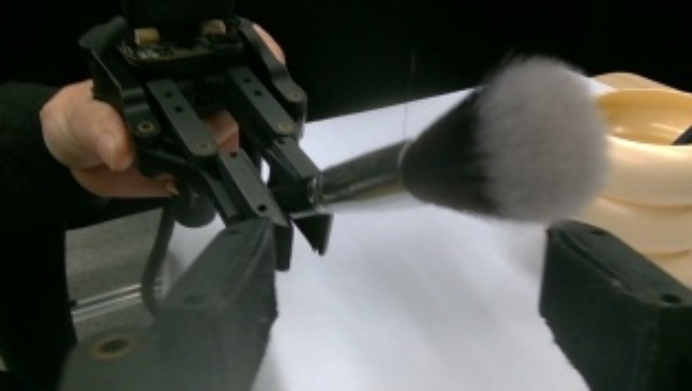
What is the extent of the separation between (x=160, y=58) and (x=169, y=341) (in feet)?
0.498

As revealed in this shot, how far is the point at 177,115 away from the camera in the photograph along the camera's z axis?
0.181 meters

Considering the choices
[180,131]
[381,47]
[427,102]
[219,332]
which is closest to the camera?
[219,332]

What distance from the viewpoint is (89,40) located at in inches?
8.07

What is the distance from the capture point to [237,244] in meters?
0.090

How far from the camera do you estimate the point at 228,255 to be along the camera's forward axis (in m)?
0.086

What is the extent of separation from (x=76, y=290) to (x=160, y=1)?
64.37 inches

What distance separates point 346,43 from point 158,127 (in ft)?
2.505

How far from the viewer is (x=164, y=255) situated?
380 mm

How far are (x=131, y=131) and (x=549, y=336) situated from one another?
0.773 ft

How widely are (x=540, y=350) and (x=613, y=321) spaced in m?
0.206

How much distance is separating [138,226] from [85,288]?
33.3 centimetres

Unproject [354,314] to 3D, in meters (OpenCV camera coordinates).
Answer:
(0.006, 0.076, 0.301)

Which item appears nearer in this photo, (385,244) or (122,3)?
(122,3)

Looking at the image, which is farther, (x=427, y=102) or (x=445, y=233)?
(x=427, y=102)

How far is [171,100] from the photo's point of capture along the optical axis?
18.7cm

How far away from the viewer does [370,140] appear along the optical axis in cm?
51.6

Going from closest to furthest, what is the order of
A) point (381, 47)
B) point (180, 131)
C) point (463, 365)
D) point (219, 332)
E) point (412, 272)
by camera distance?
point (219, 332) < point (180, 131) < point (463, 365) < point (412, 272) < point (381, 47)

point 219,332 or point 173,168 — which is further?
point 173,168

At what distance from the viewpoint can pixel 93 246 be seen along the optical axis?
1.781 metres

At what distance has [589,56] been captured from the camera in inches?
42.96

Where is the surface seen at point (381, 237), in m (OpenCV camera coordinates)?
(0.027, 0.032, 0.366)

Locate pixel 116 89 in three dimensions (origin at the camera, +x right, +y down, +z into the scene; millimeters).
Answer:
(-86, -40, 186)
